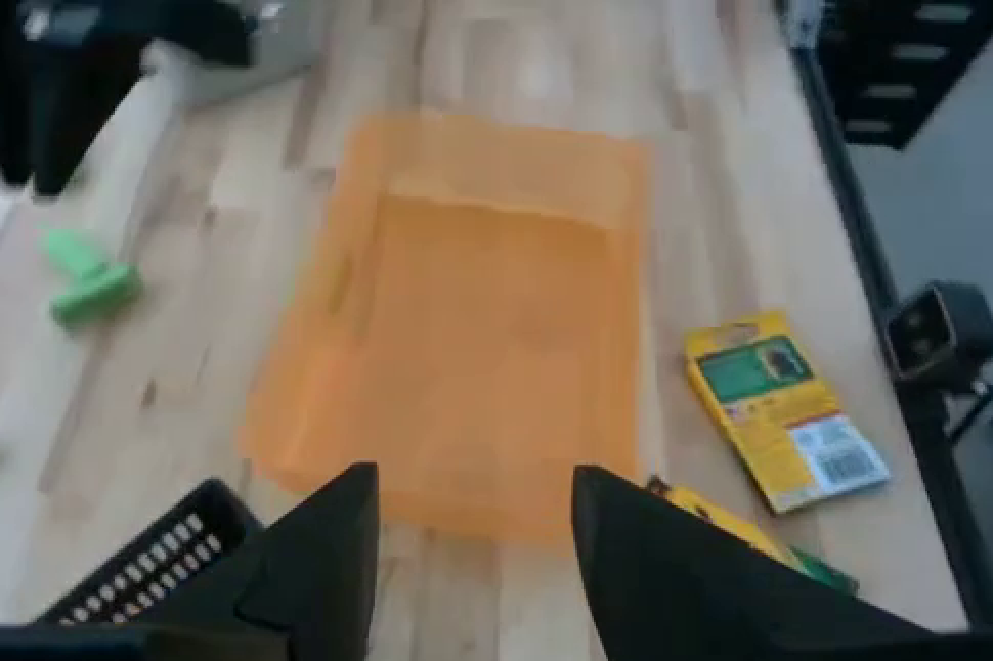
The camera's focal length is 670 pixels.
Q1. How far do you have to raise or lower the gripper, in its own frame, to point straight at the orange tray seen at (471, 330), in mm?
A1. down by 61

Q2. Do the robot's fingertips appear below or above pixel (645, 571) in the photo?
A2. above

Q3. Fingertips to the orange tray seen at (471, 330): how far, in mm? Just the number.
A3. 313

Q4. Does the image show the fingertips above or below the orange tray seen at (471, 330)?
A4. below

